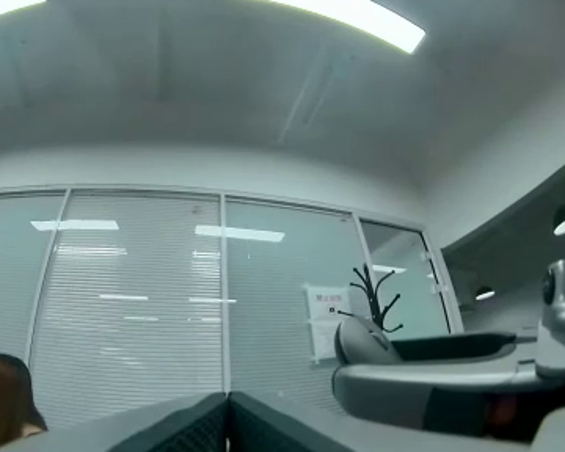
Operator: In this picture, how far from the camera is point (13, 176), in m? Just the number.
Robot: 1.06
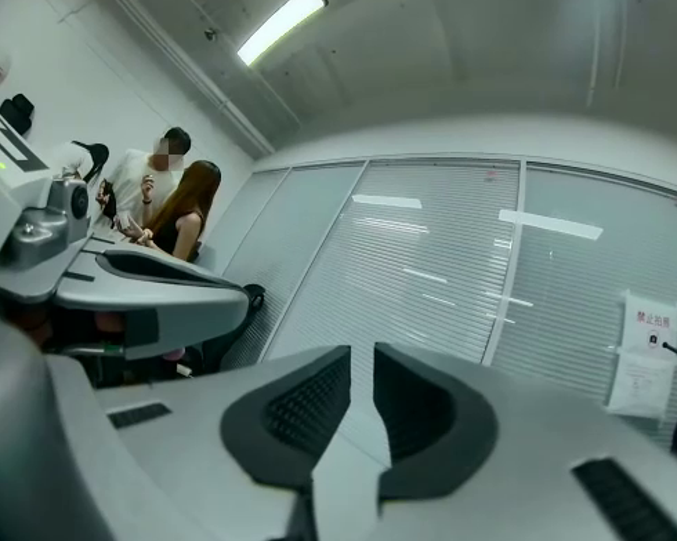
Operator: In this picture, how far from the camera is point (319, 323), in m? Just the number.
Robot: 1.12
